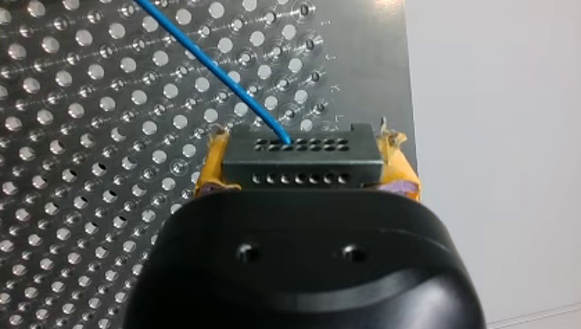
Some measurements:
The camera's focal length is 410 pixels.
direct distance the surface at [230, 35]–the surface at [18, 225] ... 19.5 cm
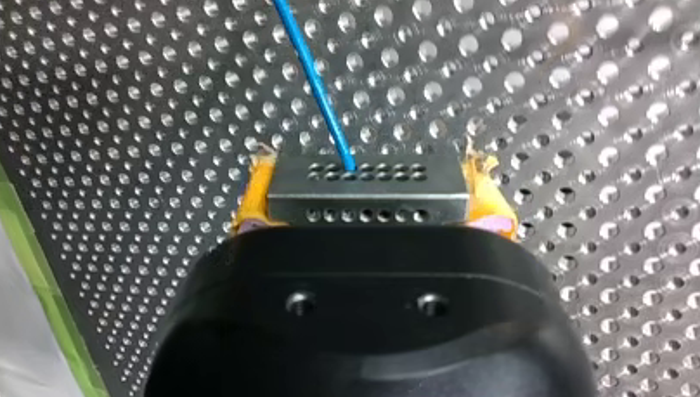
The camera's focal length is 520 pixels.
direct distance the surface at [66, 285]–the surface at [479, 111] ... 41.1 cm
